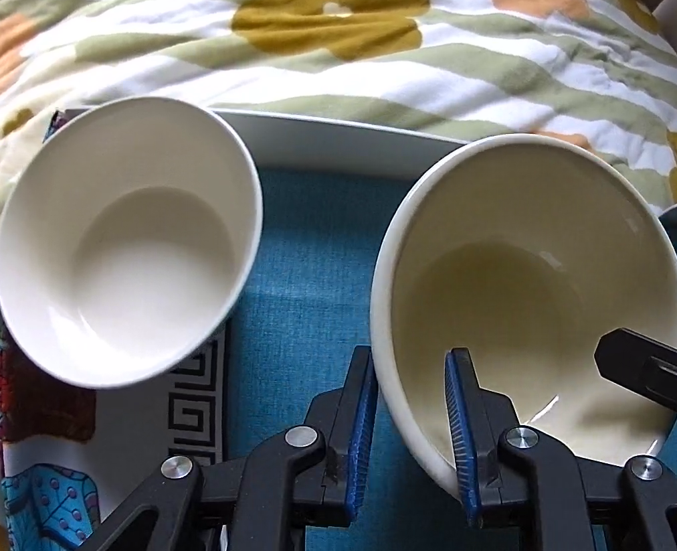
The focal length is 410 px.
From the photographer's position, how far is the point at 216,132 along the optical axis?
0.144 m

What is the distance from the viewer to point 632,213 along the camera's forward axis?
11.5 centimetres

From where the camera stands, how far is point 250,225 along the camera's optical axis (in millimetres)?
137

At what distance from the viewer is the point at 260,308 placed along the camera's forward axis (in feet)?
0.586

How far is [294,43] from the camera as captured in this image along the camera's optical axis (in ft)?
1.495

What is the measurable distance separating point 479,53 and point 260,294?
0.471m

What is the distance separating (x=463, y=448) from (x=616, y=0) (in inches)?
40.79

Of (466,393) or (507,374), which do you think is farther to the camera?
(507,374)

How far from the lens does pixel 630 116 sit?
51.5 cm

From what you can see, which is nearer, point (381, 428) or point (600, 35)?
point (381, 428)

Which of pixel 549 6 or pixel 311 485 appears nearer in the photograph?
pixel 311 485

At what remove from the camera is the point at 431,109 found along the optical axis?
433 millimetres

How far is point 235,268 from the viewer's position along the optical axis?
0.540 feet

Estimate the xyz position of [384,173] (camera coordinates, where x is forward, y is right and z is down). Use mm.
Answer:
(199, 22, -51)

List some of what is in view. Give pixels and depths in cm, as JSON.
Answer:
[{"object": "white bowl", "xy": [128, 241], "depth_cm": 17.5}, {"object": "flowered blanket", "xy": [306, 0], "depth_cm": 48.3}, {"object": "cream bowl", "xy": [536, 274], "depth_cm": 14.5}]

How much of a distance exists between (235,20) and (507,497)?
56.7cm

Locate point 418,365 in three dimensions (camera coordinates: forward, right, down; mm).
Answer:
(131, 26, 30)

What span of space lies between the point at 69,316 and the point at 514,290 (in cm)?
18.5
